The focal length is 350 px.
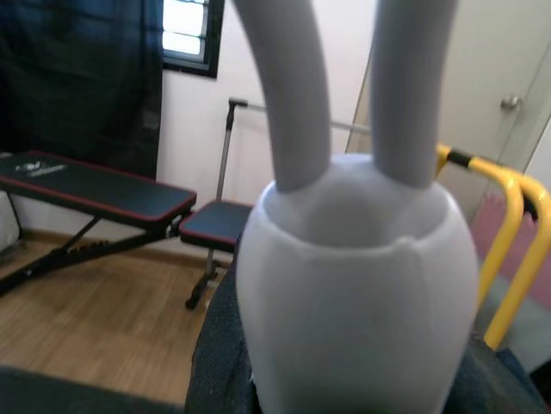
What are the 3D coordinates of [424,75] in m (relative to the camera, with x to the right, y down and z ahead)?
(0.022, -0.019, 0.051)

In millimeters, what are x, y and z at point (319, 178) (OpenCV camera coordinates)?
(7, -4, 60)

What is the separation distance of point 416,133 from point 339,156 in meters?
0.014

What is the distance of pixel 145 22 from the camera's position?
1.154m

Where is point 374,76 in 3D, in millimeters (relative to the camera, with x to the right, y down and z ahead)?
(15, -20, 54)

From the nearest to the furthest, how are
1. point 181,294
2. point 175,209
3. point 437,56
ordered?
point 437,56 < point 175,209 < point 181,294

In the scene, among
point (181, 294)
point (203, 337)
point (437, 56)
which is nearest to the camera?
point (437, 56)

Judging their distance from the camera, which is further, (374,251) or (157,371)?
(157,371)

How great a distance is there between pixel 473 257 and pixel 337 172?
0.105ft

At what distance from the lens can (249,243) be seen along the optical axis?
67mm

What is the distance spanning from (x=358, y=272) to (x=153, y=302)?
4.705 feet

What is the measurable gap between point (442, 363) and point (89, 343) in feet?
4.218

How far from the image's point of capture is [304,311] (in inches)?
2.26

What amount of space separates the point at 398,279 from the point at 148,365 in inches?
47.35

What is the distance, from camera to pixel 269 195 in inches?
2.59

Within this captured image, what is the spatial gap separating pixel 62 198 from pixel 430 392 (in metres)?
1.087

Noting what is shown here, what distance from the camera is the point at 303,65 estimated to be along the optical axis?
0.052 m

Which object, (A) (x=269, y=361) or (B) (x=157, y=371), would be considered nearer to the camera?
(A) (x=269, y=361)

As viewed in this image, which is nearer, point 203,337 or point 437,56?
point 437,56

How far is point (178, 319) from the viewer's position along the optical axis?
1290 mm

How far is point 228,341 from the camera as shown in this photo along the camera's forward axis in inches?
2.82

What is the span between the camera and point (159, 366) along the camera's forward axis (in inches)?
42.39

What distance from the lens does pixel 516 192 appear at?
2.789 feet
